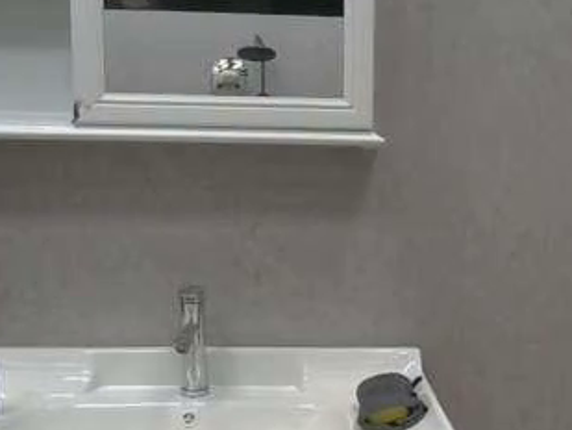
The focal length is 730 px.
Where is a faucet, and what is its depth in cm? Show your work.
Pixel: (189, 341)
Endpoints: (187, 286), (192, 395)
Span in pixels = √((192 − 187)² + (395 − 286)²) = 109 px
Actual span ≈ 19.5 cm
Depth = focal length × actual span ÷ span in pixels = 730 × 19.5 ÷ 109 = 130.6 cm
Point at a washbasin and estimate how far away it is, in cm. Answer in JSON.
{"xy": [93, 417], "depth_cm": 121.6}
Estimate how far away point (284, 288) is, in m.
1.34
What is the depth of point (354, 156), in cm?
131.6
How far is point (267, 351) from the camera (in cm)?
133.1
